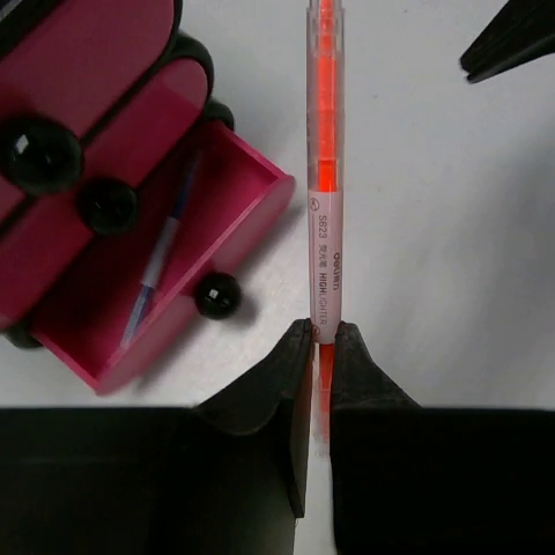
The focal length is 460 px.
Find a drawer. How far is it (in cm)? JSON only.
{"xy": [239, 195], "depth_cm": 31.5}
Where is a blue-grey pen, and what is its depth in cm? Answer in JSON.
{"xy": [157, 260], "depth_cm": 29.8}
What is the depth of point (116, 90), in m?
0.202
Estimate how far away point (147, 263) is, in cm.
30.4
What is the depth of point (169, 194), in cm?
30.9
